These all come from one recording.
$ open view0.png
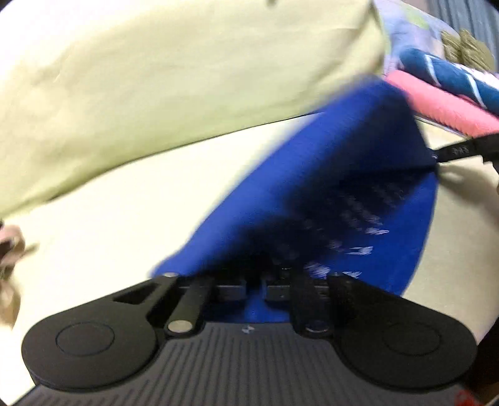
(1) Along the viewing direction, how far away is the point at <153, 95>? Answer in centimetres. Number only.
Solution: 42.8
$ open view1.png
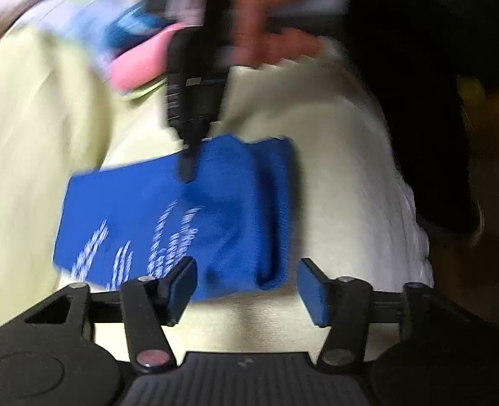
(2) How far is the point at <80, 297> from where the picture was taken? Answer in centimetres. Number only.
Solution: 8.4
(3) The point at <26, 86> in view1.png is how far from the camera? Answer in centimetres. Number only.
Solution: 54.4
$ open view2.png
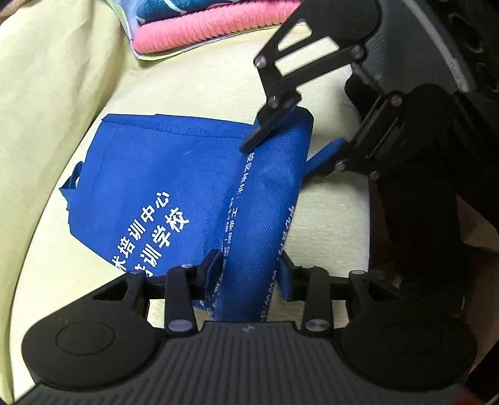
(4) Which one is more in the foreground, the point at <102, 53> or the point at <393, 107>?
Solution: point at <393, 107>
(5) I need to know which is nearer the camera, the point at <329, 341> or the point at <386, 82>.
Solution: point at <329, 341>
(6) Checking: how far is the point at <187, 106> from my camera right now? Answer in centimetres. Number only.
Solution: 33.1
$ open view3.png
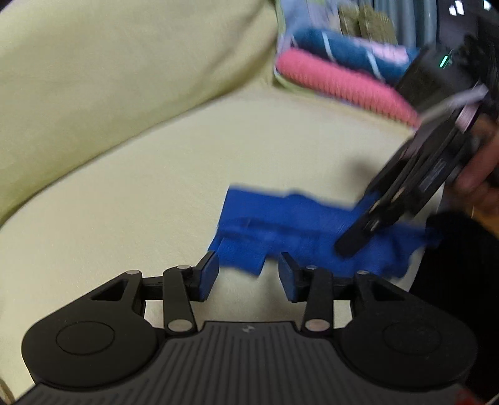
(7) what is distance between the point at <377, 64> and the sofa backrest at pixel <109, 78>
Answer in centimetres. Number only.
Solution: 59.2
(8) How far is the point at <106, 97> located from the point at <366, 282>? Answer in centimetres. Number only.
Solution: 50.4
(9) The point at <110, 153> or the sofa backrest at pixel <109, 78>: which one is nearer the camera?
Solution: sofa backrest at pixel <109, 78>
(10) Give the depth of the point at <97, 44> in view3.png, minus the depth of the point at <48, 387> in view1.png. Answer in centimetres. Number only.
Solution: 24.9
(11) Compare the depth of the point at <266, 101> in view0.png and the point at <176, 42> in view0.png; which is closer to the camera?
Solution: point at <176, 42> in view0.png
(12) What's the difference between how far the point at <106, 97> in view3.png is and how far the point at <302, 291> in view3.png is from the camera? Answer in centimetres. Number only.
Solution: 26.9
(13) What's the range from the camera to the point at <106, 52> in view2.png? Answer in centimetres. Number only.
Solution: 41.6
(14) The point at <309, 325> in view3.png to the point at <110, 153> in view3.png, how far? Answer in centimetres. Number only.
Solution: 50.7
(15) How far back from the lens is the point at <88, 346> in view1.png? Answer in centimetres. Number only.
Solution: 6.3
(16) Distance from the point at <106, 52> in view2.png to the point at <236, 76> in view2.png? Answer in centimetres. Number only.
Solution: 39.6
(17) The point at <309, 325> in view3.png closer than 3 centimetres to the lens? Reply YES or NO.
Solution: NO
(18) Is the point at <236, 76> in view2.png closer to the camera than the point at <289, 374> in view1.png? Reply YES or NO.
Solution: NO
